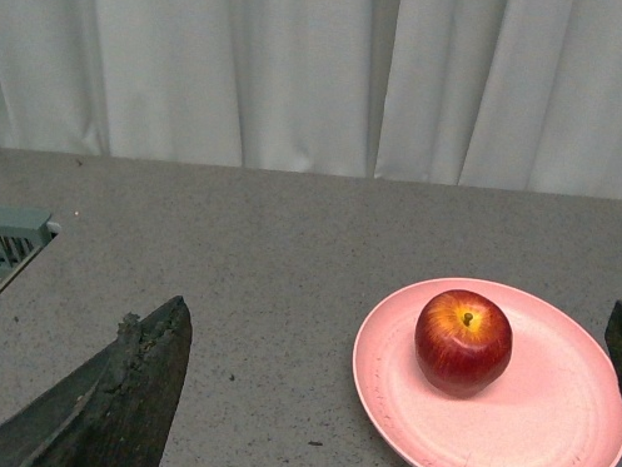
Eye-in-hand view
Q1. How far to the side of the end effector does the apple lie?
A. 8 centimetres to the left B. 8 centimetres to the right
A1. B

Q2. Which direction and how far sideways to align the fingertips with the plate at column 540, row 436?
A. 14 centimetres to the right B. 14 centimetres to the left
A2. A

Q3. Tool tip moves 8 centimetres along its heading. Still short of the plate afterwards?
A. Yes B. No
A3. A

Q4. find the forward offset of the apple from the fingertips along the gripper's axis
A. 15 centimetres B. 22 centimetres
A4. B

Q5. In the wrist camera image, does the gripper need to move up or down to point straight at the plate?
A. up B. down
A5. B

